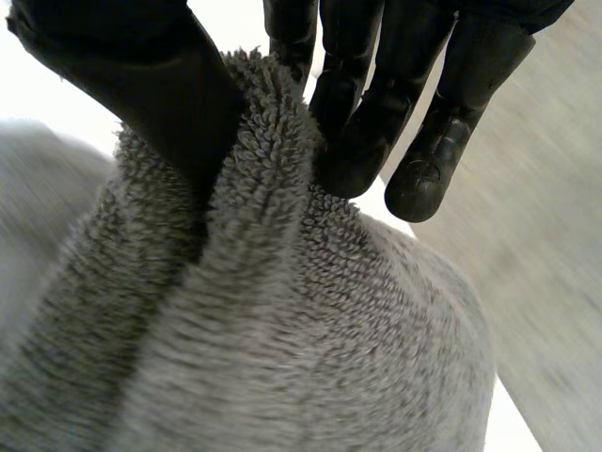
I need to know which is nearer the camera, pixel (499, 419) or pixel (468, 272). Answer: Pixel (499, 419)
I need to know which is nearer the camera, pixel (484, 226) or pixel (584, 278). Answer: Pixel (584, 278)
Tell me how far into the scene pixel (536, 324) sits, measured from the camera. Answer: 554 millimeters
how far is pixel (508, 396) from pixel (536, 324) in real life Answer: 116 millimeters
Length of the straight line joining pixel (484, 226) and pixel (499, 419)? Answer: 296 millimeters
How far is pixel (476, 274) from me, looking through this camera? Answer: 622 millimeters
